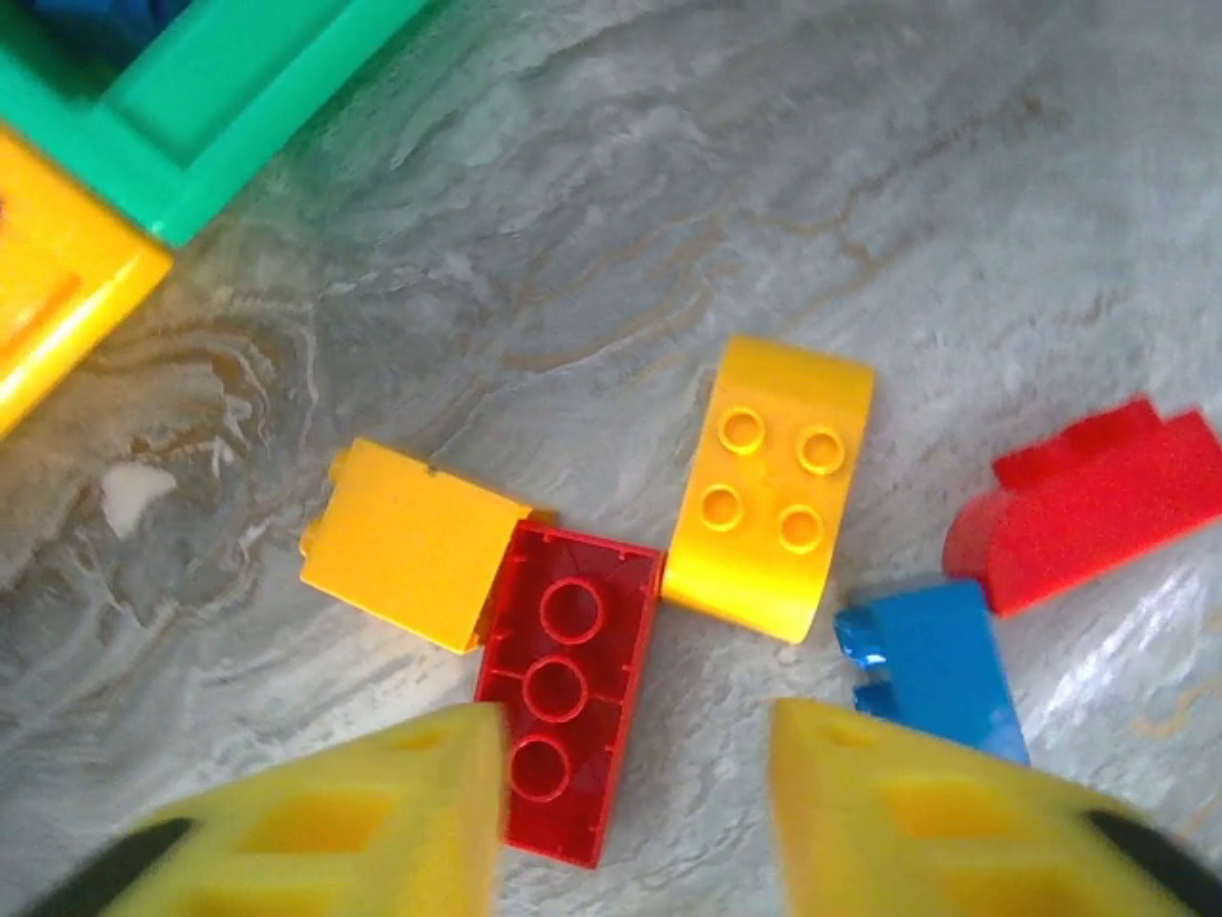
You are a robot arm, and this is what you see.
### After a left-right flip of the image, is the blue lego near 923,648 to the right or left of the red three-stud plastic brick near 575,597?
Left

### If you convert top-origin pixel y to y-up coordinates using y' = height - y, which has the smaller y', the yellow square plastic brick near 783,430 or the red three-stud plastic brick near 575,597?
The red three-stud plastic brick

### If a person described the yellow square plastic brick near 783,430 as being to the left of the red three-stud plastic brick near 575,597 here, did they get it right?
No

